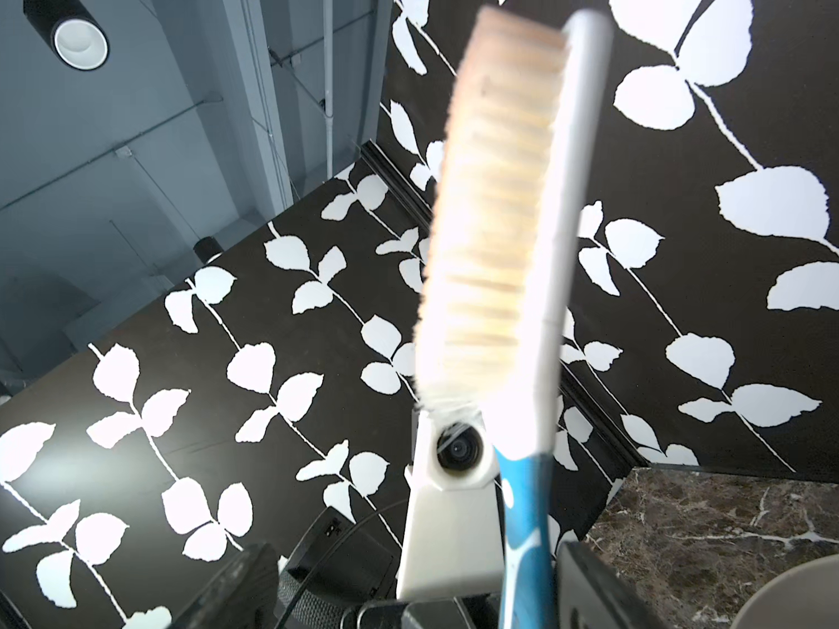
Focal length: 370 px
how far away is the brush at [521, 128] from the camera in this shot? Approximately 8.9 cm
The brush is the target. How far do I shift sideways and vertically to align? Right: 2.5 cm / up: 9.1 cm
